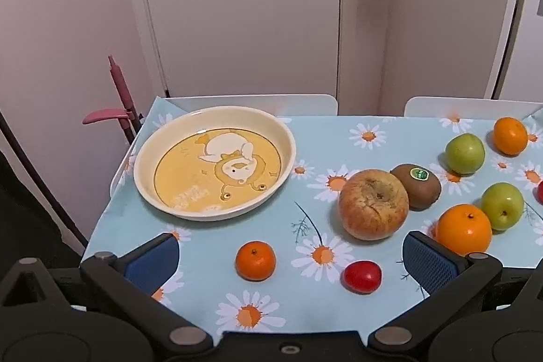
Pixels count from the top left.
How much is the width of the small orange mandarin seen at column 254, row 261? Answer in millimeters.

39 mm

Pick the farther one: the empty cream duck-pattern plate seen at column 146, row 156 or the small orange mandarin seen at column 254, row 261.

the empty cream duck-pattern plate

